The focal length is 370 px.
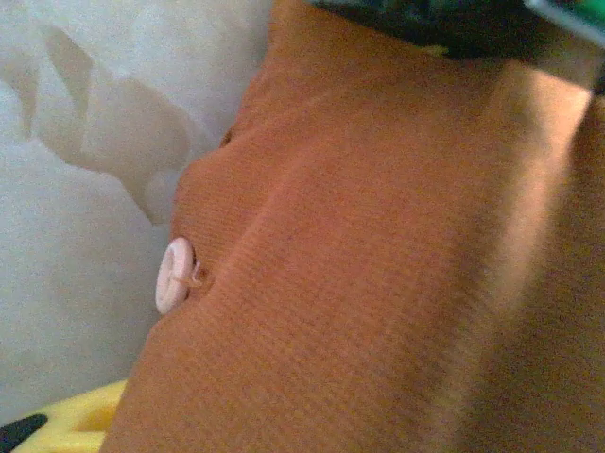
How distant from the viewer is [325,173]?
0.07 metres

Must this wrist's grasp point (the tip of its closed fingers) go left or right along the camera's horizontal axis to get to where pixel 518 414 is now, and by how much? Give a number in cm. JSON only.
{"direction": "right", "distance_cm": 2.9}

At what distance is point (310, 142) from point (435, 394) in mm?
47

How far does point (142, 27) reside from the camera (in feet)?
0.27

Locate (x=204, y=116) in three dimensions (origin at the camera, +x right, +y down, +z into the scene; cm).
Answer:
(-2.7, -3.1, 10.2)

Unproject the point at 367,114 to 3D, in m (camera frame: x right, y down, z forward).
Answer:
(0.012, -0.021, 0.067)

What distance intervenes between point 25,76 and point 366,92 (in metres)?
0.06

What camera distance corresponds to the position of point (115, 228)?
84 mm

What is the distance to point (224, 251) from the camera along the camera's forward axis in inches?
2.86

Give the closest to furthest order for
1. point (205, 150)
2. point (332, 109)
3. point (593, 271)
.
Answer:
point (593, 271) < point (332, 109) < point (205, 150)

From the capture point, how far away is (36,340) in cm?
7.4

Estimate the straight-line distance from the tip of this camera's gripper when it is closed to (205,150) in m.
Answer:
0.06

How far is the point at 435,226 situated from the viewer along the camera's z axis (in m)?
0.05

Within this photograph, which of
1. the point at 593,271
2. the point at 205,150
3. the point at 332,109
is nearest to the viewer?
the point at 593,271

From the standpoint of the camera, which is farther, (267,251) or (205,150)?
(205,150)

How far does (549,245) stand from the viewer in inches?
2.03

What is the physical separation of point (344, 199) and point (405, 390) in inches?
1.18

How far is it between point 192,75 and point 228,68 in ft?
0.05

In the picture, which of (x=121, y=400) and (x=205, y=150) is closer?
(x=121, y=400)

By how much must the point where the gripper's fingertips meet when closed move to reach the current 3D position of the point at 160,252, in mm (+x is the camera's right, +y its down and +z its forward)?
(-37, -30, 1)

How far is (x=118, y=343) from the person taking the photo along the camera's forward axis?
3.55 inches

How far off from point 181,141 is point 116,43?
0.084 feet

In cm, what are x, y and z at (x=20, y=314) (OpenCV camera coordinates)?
(-5.4, 1.6, 7.0)

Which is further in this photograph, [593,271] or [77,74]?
[77,74]

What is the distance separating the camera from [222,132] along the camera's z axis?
4.18 inches
